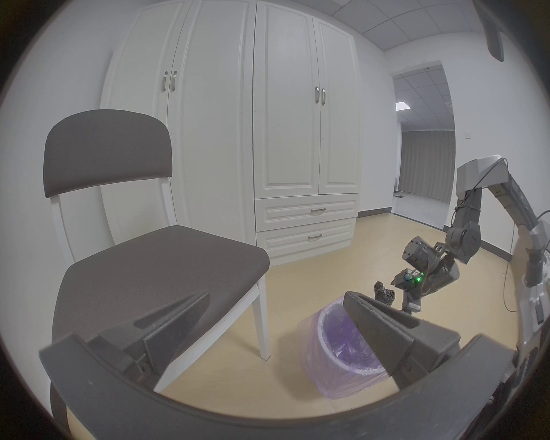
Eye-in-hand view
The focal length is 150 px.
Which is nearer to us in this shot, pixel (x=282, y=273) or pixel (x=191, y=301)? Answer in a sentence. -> It looks like pixel (x=191, y=301) is nearer.
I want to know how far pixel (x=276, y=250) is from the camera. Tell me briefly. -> Approximately 0.909m.
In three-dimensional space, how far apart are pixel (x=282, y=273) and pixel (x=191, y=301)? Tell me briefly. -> 0.852m
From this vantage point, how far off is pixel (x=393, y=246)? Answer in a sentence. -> Its depth is about 1.104m.
